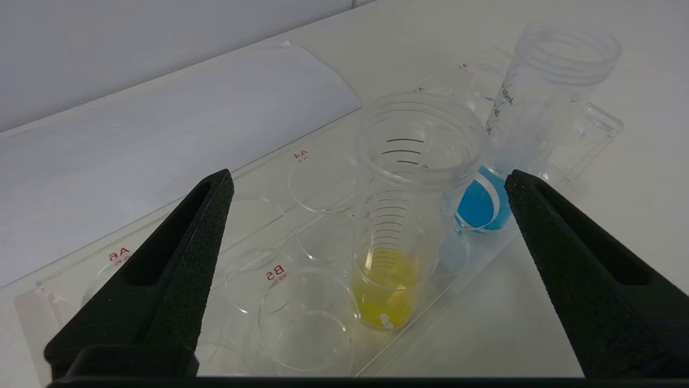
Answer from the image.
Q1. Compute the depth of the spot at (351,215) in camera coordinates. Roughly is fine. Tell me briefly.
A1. About 21 centimeters.

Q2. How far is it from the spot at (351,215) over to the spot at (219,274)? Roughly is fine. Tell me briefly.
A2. Straight line: 8 centimeters.

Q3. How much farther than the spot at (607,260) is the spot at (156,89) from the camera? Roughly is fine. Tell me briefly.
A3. 18 centimeters more distance.

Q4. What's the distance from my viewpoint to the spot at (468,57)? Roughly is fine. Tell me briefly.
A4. Maybe 32 centimeters.

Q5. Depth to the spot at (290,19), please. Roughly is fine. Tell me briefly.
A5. Roughly 32 centimeters from the viewpoint.

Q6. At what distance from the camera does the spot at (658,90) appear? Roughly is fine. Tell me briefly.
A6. Approximately 32 centimeters.

